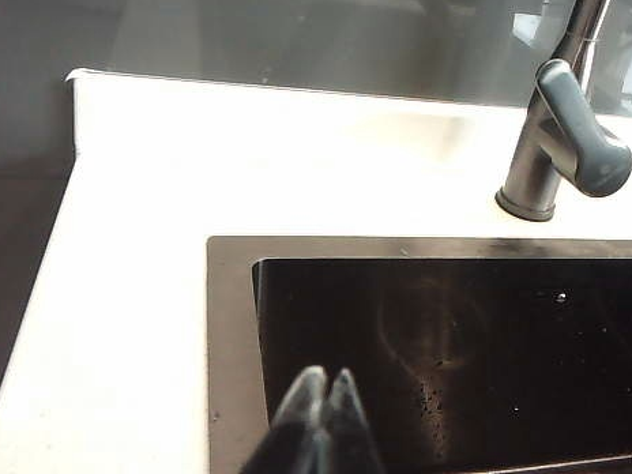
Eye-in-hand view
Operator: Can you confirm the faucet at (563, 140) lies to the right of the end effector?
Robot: yep
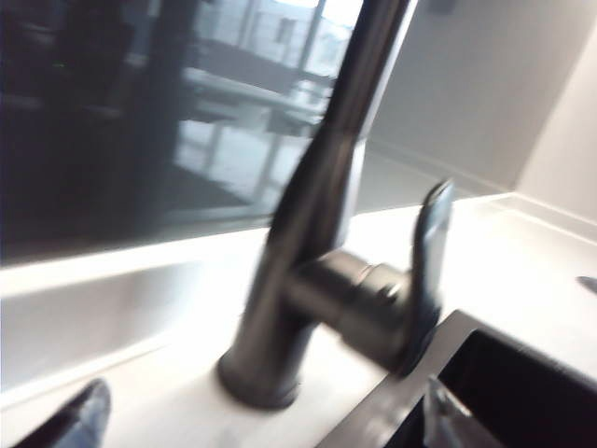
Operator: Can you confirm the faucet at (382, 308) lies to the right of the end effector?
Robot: yep
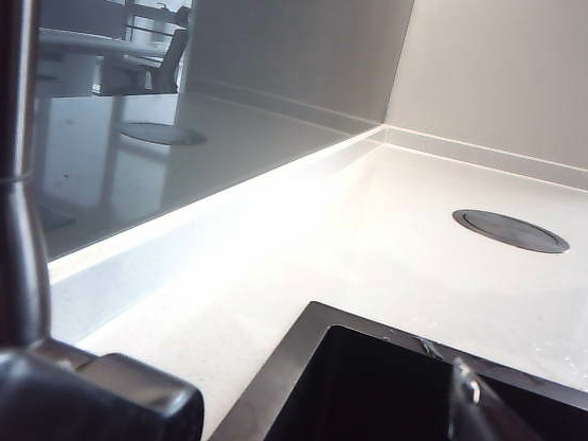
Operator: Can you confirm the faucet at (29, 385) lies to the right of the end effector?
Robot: nope
